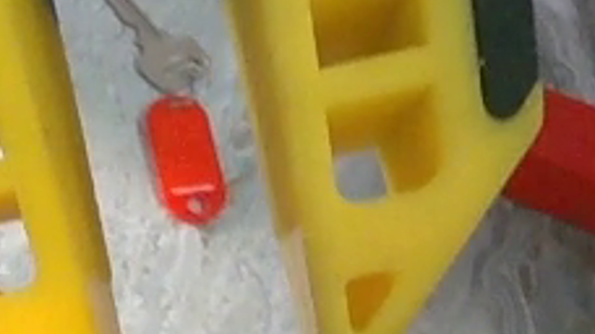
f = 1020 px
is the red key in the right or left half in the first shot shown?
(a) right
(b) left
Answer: b
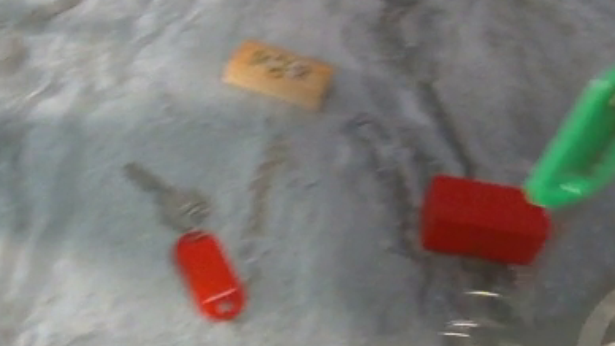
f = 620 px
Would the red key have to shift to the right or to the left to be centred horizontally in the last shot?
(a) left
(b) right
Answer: b
